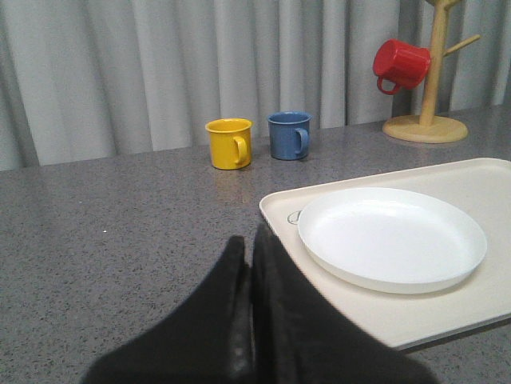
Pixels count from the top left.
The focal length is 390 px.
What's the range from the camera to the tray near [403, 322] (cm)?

31.4 centimetres or so.

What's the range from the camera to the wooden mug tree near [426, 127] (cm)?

75.6 centimetres or so.

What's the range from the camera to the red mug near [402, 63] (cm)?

67.1 centimetres or so.

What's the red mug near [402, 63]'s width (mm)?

The red mug near [402, 63]: about 93 millimetres.

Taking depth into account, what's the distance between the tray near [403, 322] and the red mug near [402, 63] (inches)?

Around 19.2 inches, point to point.

